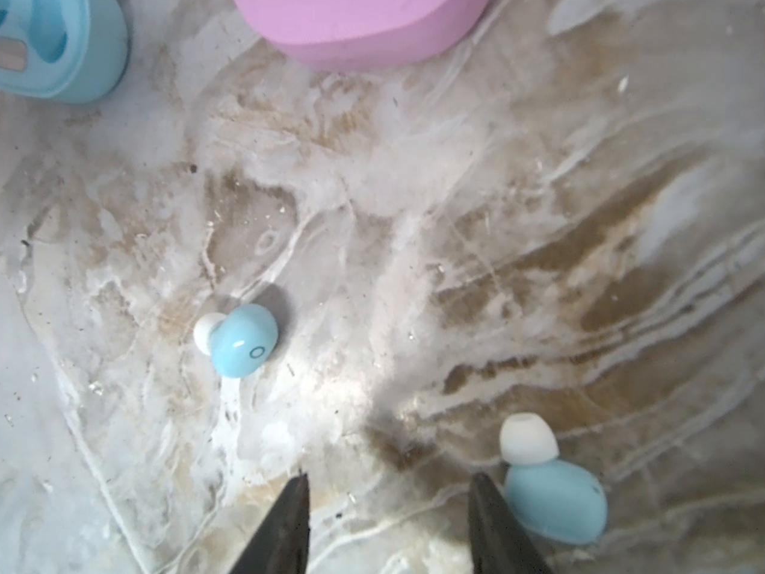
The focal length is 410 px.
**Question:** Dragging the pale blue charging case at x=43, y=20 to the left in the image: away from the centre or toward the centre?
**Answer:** away from the centre

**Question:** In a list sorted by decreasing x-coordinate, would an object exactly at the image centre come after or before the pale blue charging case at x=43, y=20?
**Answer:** before

